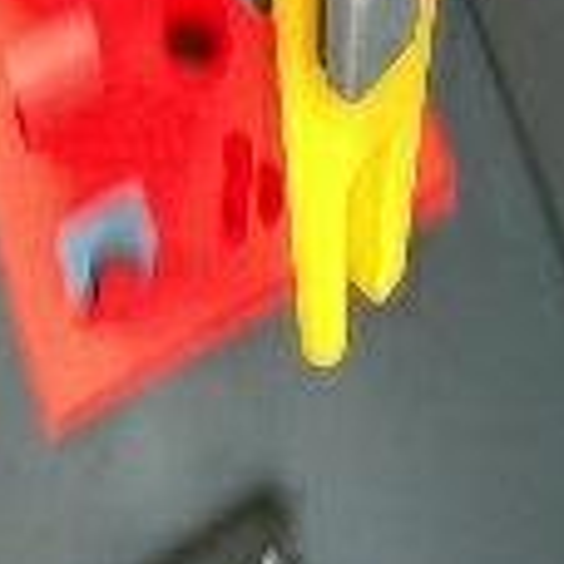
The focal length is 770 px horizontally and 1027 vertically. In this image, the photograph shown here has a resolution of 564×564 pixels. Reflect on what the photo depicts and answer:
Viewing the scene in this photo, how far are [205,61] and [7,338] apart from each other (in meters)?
0.156

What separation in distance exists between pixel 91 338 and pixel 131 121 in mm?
84

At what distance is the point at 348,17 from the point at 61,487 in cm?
33.2

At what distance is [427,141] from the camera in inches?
16.49

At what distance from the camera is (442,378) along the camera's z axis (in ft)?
1.511

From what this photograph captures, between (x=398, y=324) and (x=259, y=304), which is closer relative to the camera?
(x=259, y=304)

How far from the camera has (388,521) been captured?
1.466 ft

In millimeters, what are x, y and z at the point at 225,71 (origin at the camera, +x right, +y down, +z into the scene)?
(-30, -83, 401)

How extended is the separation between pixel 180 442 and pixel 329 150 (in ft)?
0.910

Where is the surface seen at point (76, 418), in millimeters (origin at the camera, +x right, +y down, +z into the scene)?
(-100, 49, 383)

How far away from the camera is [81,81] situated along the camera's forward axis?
0.353 metres

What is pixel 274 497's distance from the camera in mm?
436

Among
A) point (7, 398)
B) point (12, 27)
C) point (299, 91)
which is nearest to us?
point (299, 91)

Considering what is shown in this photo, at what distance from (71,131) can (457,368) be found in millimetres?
243

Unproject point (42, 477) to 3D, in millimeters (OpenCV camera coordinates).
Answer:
(-125, 75, 414)

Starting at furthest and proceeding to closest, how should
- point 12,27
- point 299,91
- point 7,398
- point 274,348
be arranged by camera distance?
1. point 274,348
2. point 7,398
3. point 12,27
4. point 299,91

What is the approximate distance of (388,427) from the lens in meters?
0.451

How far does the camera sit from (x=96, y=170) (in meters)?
0.384

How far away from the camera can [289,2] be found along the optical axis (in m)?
0.142

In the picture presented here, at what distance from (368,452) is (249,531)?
98 mm

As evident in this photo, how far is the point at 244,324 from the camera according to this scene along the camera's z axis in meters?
0.441

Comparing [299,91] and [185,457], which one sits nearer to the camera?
[299,91]

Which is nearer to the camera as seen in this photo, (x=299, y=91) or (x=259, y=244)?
(x=299, y=91)
